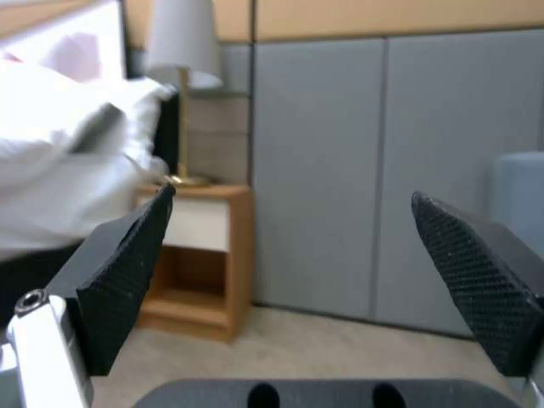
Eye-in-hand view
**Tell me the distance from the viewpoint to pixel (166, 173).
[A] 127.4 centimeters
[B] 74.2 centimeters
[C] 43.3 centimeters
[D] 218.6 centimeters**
[A]

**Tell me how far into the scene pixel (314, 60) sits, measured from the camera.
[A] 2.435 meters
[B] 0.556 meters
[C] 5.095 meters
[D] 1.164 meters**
[D]

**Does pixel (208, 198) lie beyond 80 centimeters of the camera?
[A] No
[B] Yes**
[B]

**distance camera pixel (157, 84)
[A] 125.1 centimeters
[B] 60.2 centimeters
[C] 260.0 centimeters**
[A]

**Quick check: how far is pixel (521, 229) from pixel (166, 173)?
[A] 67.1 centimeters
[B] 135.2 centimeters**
[B]

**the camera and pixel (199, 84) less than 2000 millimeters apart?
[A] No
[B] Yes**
[B]

